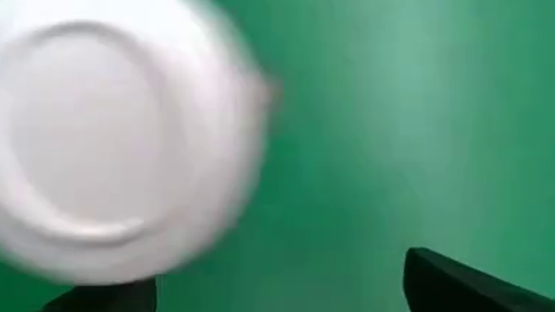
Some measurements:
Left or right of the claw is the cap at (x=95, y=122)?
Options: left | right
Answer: left
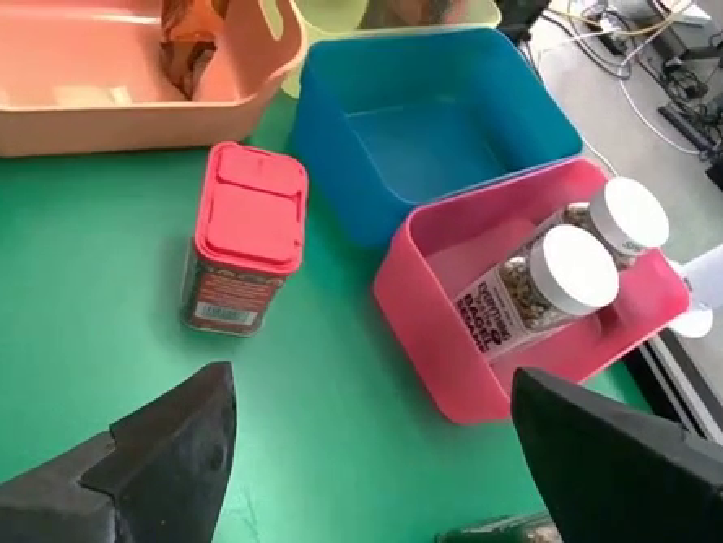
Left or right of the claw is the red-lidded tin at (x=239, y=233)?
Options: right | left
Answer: left
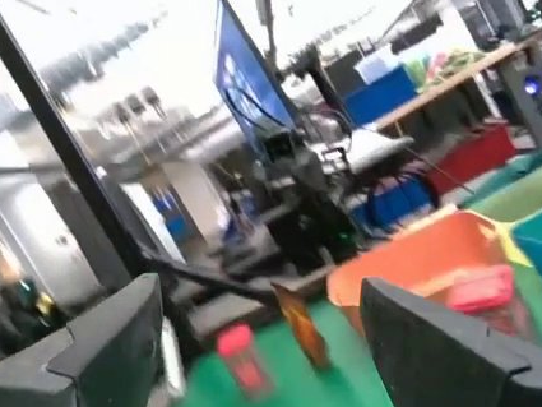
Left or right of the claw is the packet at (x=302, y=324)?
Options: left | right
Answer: right
